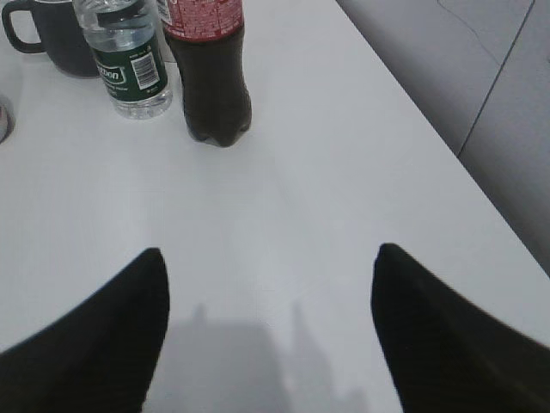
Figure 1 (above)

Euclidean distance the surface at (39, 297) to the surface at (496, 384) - 12.0 inches
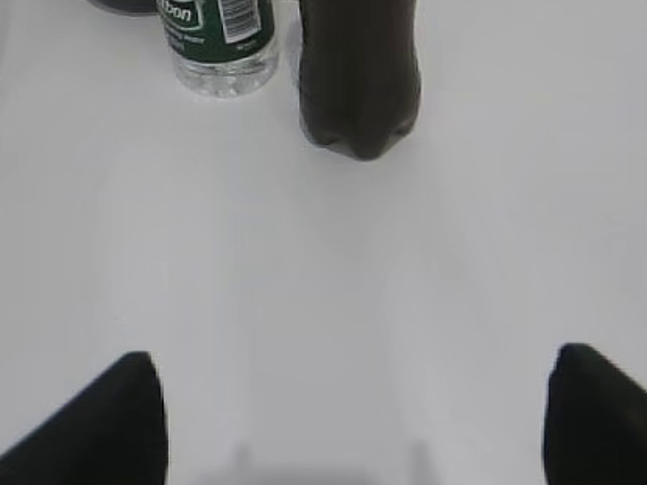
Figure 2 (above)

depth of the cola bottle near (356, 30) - 12.1 inches
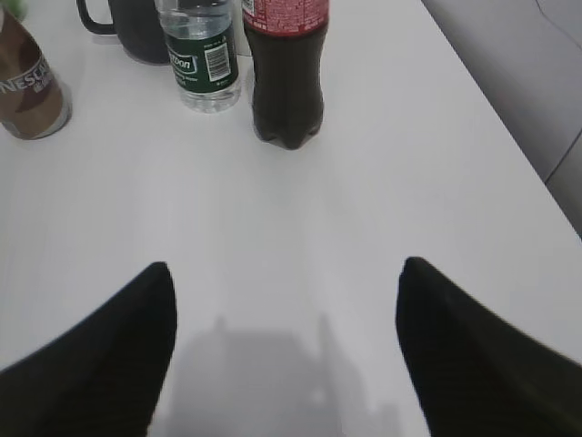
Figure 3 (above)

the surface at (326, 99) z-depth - 16.1 inches
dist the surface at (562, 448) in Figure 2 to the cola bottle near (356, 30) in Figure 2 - 9.0 inches
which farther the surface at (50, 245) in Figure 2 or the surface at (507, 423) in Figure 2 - the surface at (50, 245) in Figure 2
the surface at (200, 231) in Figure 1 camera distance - 12.6 inches
